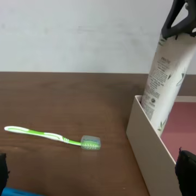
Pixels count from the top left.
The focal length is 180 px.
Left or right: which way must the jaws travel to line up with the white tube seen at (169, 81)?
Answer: Easy: right.
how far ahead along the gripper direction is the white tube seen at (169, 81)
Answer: 16.4 cm forward.
